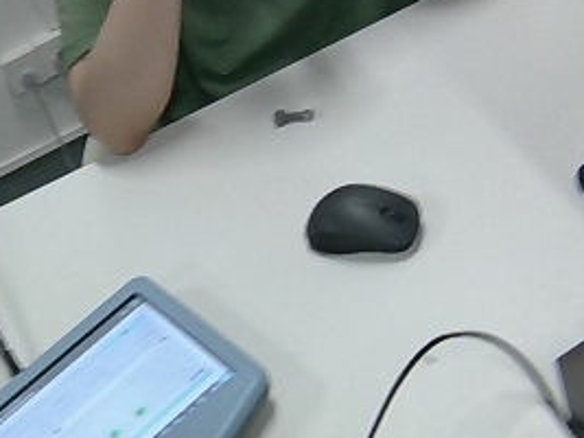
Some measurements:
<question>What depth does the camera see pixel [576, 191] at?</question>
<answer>~883 mm</answer>
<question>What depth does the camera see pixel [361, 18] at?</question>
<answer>~1233 mm</answer>
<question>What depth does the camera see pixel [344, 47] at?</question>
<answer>~1164 mm</answer>
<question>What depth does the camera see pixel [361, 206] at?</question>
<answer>~908 mm</answer>
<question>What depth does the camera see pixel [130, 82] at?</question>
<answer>~1088 mm</answer>
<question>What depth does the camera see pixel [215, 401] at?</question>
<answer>~796 mm</answer>
